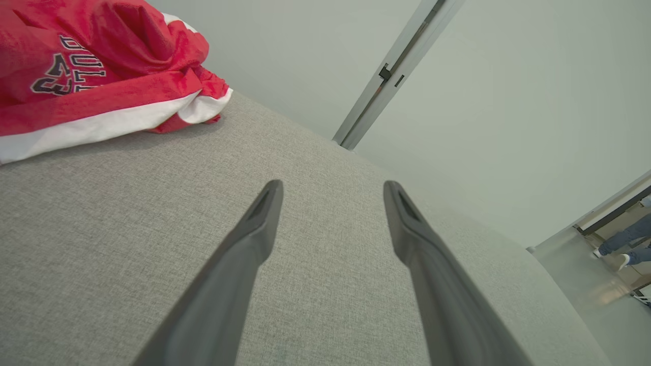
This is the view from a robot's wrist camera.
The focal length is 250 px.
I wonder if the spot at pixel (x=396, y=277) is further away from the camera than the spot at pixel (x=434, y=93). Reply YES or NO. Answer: NO
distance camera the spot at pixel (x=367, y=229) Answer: 30.1 cm, roughly.
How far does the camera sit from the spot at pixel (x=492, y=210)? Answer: Somewhere near 91.1 cm.
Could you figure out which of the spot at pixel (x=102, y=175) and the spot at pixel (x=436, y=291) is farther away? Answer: That's the spot at pixel (x=102, y=175).
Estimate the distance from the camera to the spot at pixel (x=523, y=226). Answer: The camera is 96.0 cm from the spot at pixel (x=523, y=226).
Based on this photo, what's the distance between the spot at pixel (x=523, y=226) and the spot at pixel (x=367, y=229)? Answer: They're about 99.9 cm apart.
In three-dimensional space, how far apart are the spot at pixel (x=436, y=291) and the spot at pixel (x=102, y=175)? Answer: The distance is about 24.3 cm.
